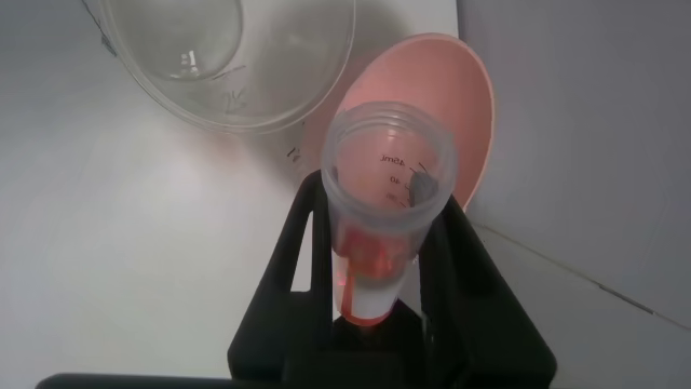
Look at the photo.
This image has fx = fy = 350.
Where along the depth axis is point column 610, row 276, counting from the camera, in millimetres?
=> By my estimate, point column 610, row 276 is 311mm from the camera.
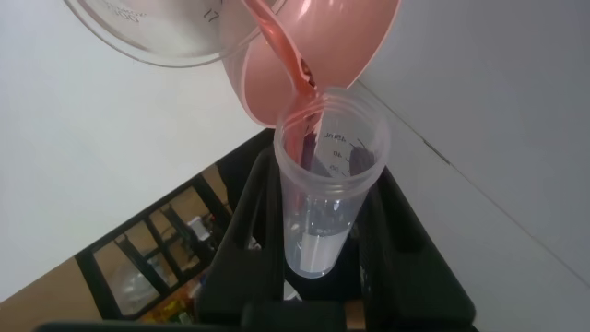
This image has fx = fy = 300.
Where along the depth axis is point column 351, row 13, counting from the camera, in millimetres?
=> By my estimate, point column 351, row 13 is 258mm from the camera.
